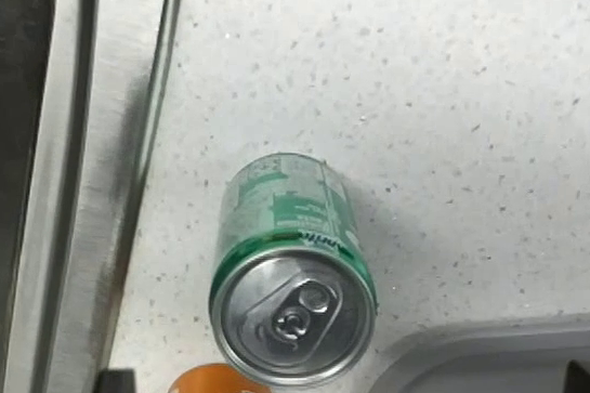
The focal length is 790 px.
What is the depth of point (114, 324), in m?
0.39
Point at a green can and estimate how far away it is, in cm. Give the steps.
Pixel: (292, 292)
Opposite edges: (217, 260), (373, 281)
Size in pixels = sqrt((373 - 217)^2 + (281 - 260)^2) = 157 px
Actual size: about 5.2 cm
Distance from the camera = focal length * actual size / size in pixels = 790 * 5.2 / 157 = 26.2 cm
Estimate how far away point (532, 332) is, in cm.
35.9
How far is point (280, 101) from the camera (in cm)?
33.3
